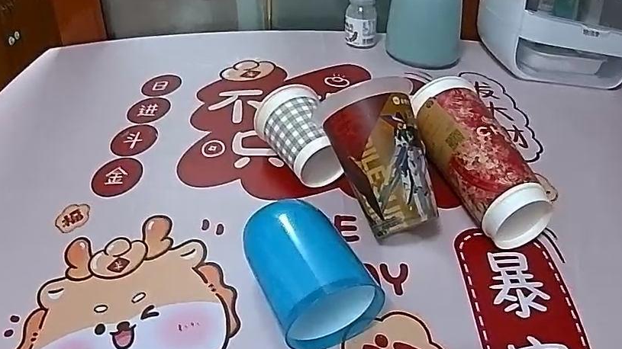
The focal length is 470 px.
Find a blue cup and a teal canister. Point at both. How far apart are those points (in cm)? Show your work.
Blue cup: pixel (322, 296), depth ≈ 29.3 cm
Teal canister: pixel (424, 11), depth ≈ 58.1 cm
Gap in the image plane ≈ 38.8 cm
Depth gap = 58.1 − 29.3 = 28.8 cm
Distance = √(gap in the image plane² + depth gap²) = √(38.8² + 28.8²) = 48.3 cm
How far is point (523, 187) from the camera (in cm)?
35.0
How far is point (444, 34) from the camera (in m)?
0.605
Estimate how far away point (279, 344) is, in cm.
32.8
